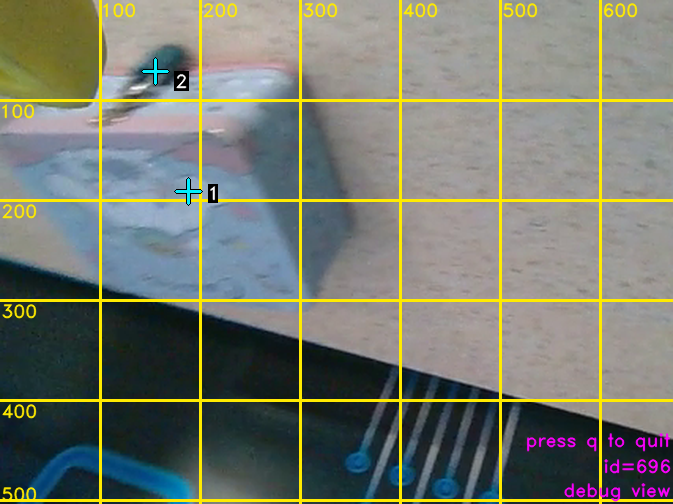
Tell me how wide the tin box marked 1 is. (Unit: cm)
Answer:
19.2 centimeters
